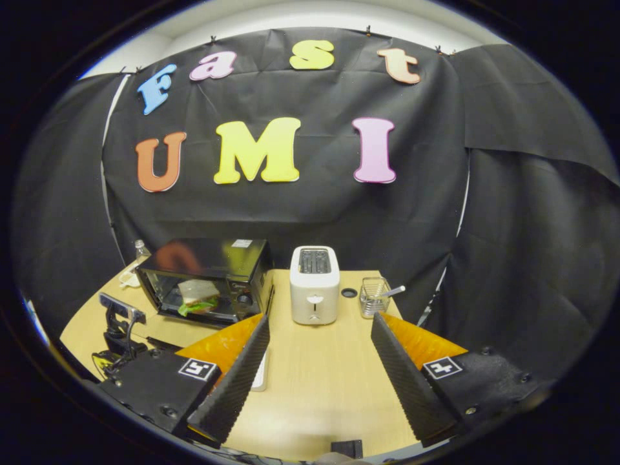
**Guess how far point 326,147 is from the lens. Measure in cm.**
73.0 cm

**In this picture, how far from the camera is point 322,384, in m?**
0.305 m

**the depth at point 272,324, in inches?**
18.9 in

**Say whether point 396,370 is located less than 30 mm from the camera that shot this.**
no

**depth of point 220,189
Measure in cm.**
77.6 cm

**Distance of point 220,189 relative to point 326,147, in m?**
0.458 m

